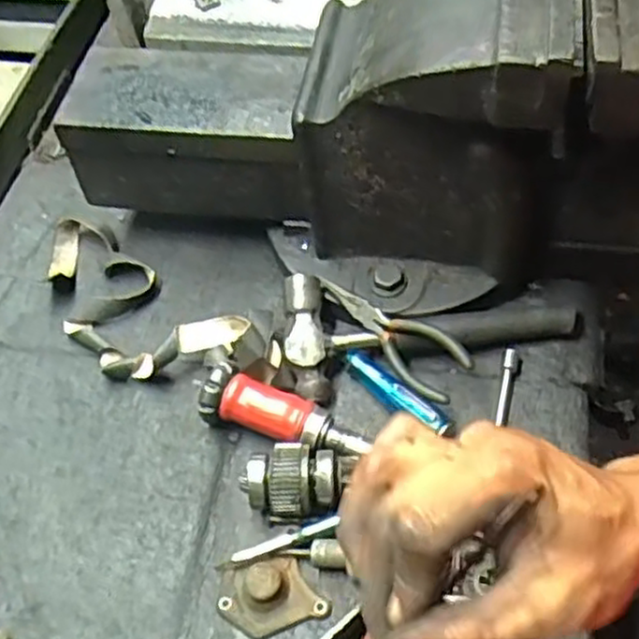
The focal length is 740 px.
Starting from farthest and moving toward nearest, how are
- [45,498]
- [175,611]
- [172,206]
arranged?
[172,206] > [45,498] > [175,611]

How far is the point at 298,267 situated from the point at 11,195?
0.328 meters

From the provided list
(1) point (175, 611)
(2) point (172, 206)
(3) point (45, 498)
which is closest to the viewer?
(1) point (175, 611)

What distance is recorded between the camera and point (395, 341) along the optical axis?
2.029ft

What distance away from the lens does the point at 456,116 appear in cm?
48.5

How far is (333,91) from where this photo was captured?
55.5 centimetres

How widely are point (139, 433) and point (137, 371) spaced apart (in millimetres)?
52

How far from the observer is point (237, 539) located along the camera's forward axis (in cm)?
57.2

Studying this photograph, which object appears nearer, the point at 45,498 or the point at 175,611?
the point at 175,611

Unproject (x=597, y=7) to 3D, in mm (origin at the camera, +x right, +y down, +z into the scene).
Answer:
(174, -193, 449)

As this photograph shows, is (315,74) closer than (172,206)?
Yes

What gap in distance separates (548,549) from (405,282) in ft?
1.310

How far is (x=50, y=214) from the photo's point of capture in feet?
2.606

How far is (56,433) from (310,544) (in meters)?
0.237

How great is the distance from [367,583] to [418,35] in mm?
354

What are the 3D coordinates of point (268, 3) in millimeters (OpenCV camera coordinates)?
(-54, -378, 919)

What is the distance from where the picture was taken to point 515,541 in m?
0.272

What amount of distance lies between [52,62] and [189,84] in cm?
29.5

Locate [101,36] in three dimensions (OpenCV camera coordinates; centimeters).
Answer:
(-24.6, -32.8, 91.4)

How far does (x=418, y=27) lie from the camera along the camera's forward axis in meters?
0.495

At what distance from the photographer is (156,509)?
23.09 inches

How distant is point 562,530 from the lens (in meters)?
0.265
